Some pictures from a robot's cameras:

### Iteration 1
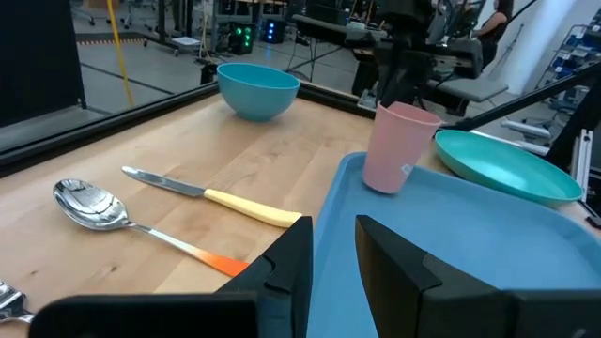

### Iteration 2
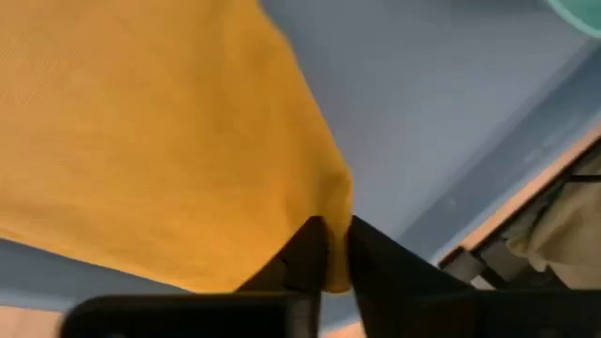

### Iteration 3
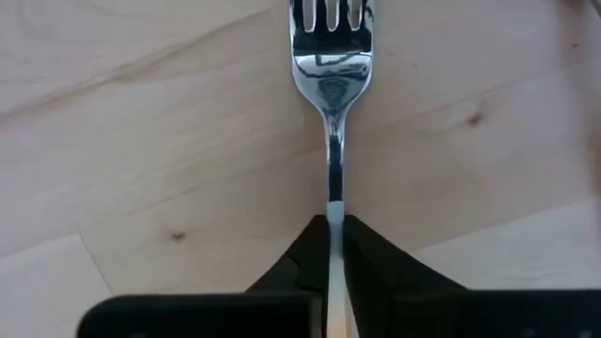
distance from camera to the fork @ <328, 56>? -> Relative to the camera, the fork @ <328, 56> sits at a depth of 90mm.
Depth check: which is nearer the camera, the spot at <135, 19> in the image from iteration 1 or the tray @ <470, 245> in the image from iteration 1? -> In the comparison between the spot at <135, 19> in the image from iteration 1 and the tray @ <470, 245> in the image from iteration 1, the closer to the camera is the tray @ <470, 245> in the image from iteration 1.
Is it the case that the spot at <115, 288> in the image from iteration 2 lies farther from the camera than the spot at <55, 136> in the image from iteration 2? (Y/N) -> Y.
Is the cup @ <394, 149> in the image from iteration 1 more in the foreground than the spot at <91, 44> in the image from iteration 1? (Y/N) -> Y.
